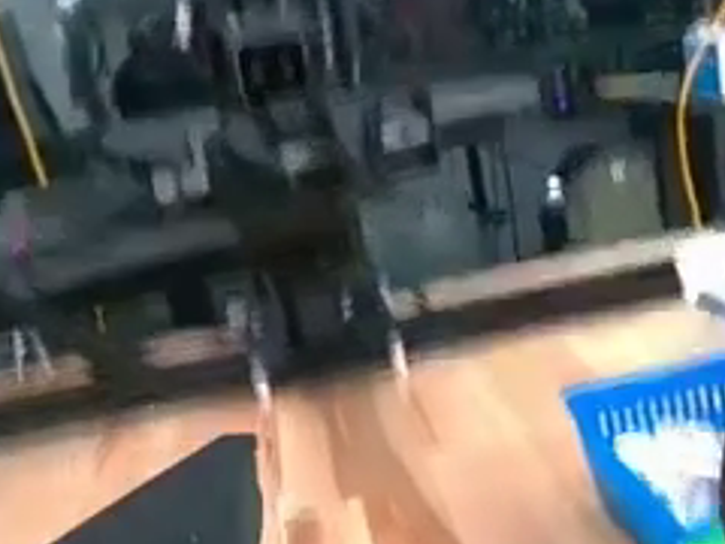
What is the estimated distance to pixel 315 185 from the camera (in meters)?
0.599

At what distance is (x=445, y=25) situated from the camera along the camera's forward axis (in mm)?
3362

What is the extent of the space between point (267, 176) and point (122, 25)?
10.206ft

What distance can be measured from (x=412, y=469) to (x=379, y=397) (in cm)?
12.3

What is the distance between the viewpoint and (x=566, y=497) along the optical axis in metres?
0.517

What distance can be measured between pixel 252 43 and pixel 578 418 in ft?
0.969

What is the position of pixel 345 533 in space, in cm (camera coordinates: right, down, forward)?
(-0.8, 13.9, 52.2)

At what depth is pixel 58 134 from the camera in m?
3.515

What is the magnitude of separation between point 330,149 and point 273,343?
23.5 centimetres

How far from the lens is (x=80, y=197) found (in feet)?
4.153

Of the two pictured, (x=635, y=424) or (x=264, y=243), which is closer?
(x=635, y=424)

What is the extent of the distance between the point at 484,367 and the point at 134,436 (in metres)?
0.260

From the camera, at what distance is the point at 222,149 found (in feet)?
1.895

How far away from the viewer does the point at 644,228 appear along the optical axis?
3581 millimetres

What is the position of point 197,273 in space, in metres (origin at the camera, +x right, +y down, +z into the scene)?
(-0.182, 0.002, 1.111)

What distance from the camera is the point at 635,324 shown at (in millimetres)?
752

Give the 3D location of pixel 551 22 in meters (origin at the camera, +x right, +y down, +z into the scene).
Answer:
(0.666, -0.872, 3.426)

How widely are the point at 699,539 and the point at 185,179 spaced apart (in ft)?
1.209

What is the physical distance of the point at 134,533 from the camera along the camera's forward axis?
79mm
